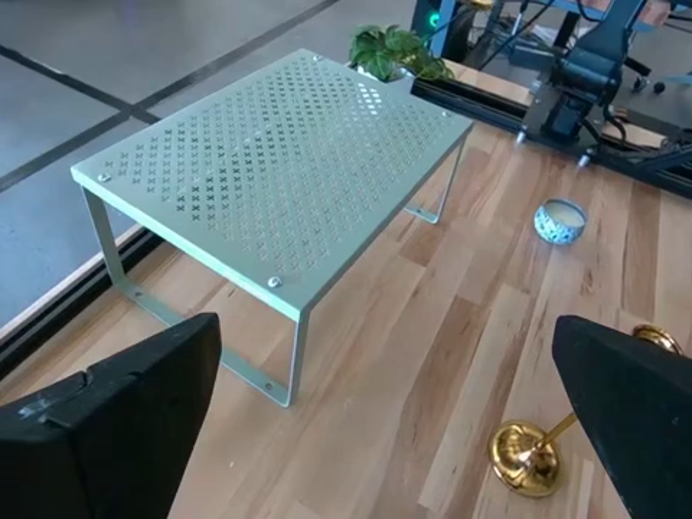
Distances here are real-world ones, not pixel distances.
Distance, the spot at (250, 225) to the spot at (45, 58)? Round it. 104 inches
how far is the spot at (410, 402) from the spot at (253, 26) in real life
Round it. 118 inches
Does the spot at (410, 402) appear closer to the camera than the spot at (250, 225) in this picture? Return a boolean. false
